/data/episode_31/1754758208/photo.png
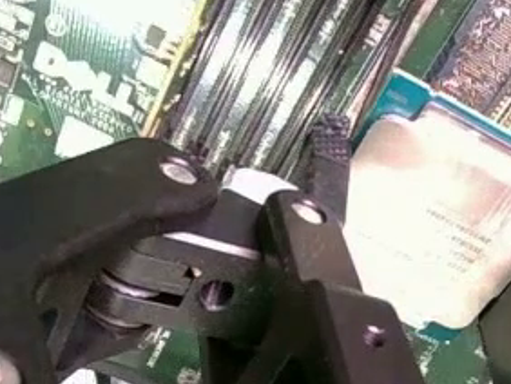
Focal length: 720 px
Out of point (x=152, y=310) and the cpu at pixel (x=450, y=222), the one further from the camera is the cpu at pixel (x=450, y=222).
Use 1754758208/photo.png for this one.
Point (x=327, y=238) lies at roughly 0.11 m from the camera.
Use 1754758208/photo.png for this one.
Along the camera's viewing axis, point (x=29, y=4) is 0.19 m out.
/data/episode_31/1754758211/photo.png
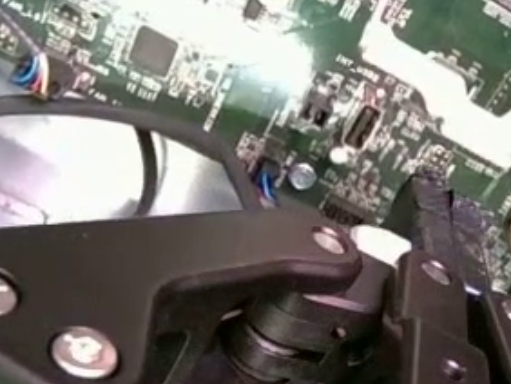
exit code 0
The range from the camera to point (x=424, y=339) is 0.09 m.
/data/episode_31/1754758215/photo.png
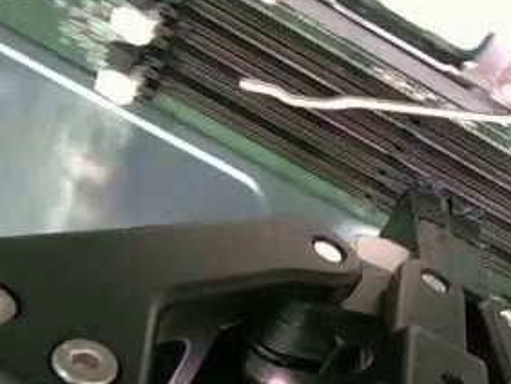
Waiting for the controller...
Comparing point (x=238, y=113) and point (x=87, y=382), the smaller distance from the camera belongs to point (x=87, y=382).
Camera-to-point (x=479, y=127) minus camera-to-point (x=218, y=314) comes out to 0.10 m.
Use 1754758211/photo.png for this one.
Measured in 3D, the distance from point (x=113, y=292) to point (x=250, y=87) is 0.13 m.
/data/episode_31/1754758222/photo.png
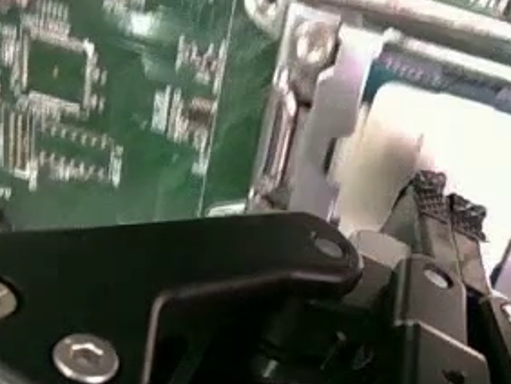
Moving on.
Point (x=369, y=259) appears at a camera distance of 0.12 m.
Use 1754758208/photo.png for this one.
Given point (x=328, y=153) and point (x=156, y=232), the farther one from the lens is point (x=328, y=153).
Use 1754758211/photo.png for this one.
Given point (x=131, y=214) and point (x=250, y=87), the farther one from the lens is point (x=131, y=214).
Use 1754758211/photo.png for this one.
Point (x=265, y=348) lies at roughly 0.11 m from the camera.
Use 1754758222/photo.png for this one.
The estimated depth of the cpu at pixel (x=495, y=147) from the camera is 0.15 m.
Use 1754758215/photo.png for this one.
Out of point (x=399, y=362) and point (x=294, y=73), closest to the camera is point (x=399, y=362).
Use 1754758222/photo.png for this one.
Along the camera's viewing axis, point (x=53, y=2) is 0.17 m out.
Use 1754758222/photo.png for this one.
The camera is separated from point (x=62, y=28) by 0.18 m.
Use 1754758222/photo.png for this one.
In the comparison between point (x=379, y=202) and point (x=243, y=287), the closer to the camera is point (x=243, y=287).
